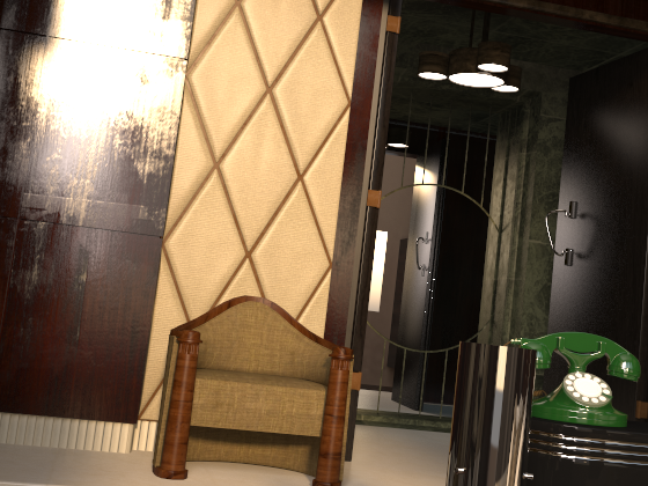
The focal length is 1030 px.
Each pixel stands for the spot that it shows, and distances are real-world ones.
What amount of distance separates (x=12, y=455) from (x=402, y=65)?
3.09m

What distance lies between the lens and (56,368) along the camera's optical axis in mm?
3336

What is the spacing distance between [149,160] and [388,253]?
2.45 m

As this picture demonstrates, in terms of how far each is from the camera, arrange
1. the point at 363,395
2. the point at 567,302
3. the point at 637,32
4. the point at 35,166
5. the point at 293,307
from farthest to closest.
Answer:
the point at 363,395 → the point at 567,302 → the point at 637,32 → the point at 293,307 → the point at 35,166

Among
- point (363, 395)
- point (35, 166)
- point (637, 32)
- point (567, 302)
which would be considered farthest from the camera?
point (363, 395)

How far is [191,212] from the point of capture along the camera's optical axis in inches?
139

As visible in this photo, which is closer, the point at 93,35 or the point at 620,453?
the point at 620,453

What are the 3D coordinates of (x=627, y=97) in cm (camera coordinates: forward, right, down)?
(435, 131, -62)

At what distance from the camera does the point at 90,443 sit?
3.36 metres

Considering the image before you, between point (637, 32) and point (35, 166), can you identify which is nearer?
point (35, 166)

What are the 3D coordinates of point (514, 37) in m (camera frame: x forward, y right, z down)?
(5.13, 0.97, -1.04)

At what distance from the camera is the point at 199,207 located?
11.6 feet

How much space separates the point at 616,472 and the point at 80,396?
2.27 metres

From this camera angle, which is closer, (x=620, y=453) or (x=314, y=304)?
(x=620, y=453)

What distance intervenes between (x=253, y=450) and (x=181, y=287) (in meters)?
0.60

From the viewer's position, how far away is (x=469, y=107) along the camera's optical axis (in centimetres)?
580

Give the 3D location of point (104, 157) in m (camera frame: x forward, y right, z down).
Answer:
(3.39, -0.72, -0.28)

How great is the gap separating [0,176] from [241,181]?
2.59ft

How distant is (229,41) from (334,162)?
1.86ft

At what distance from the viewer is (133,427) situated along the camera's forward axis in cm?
341

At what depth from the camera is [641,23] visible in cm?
405

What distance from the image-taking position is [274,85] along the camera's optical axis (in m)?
3.63

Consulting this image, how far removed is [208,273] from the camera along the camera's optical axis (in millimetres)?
3539
